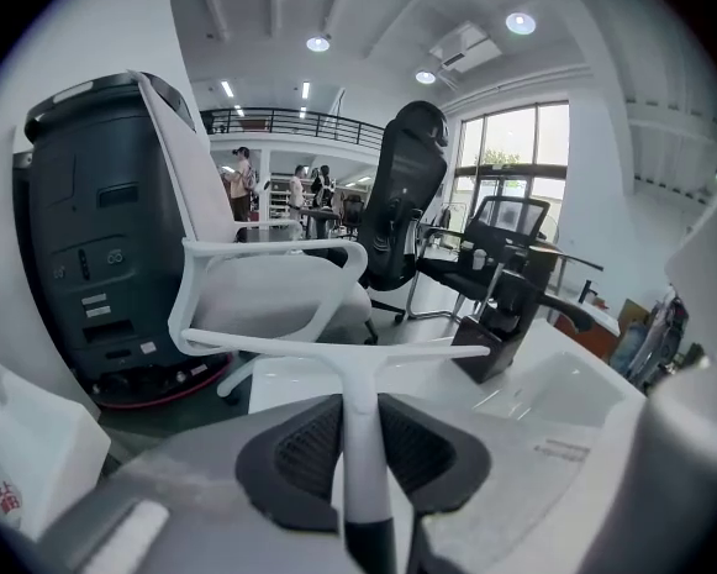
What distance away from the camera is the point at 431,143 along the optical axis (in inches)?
24.25

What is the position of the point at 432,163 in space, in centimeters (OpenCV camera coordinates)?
(31.2, -52.1, 68.6)

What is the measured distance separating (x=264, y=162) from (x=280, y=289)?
5196mm

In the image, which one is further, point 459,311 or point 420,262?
point 459,311

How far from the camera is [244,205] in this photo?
8.838 ft

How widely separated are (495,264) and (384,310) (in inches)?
29.34

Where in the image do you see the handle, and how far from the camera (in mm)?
(360, 440), 83 mm

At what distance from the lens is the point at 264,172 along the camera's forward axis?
4019 mm

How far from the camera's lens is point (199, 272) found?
234 mm

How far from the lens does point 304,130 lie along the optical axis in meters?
3.957

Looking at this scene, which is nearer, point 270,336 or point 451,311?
point 270,336

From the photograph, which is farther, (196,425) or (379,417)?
(196,425)

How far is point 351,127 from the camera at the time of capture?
4195 mm

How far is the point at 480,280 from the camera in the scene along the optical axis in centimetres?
80.4

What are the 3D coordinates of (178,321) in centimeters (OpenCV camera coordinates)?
(-32.8, 5.8, 25.3)

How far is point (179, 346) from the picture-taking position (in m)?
0.257

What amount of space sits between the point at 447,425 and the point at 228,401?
2.252ft

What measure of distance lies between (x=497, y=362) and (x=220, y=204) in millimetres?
748
